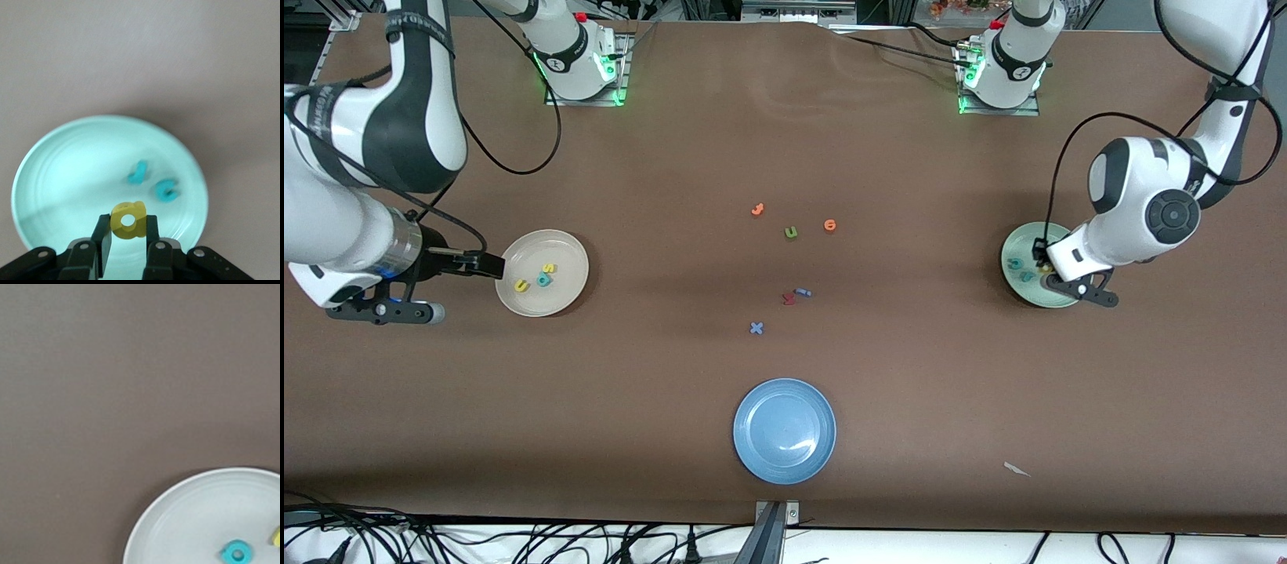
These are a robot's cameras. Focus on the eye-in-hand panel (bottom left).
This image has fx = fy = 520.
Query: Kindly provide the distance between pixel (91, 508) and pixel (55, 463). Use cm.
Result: about 5.0 cm
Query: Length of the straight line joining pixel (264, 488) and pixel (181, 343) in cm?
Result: about 14.3 cm
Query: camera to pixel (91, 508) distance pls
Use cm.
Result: about 46.0 cm
